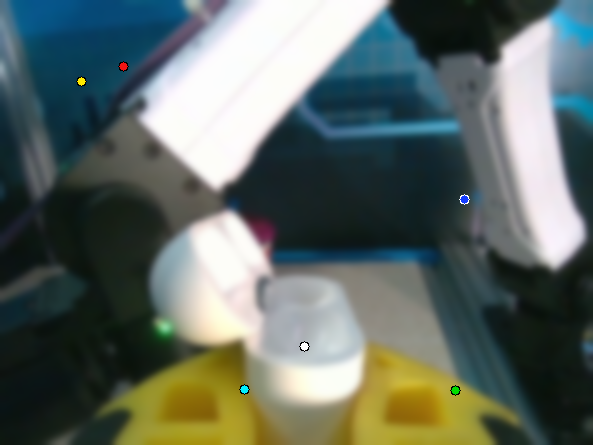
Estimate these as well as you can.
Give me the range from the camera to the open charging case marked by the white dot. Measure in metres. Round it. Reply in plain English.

Approximately 0.07 m.

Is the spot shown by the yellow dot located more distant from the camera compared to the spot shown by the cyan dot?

yes

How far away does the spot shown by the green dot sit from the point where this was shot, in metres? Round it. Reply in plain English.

I'd say 0.07 m.

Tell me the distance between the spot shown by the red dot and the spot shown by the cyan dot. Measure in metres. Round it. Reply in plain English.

Best guess: 0.74 m.

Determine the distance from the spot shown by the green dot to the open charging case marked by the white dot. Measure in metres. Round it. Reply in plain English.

They're about 0.03 m apart.

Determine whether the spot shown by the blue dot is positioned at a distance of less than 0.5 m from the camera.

no

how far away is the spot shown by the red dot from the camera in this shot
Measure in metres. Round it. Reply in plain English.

That's 0.69 m.

